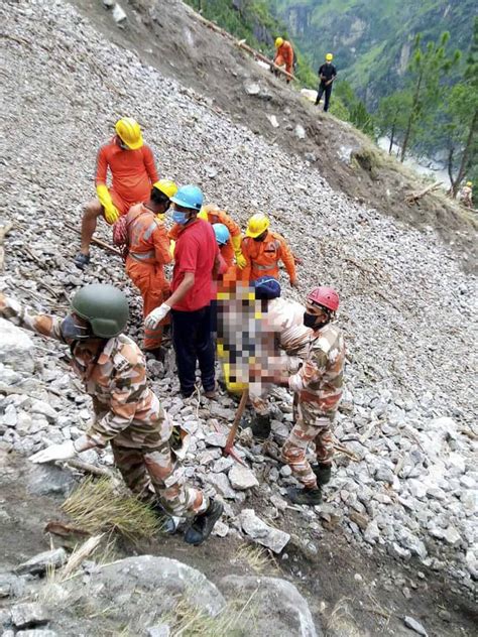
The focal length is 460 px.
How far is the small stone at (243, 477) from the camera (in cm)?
398.1
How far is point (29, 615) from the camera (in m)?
1.944
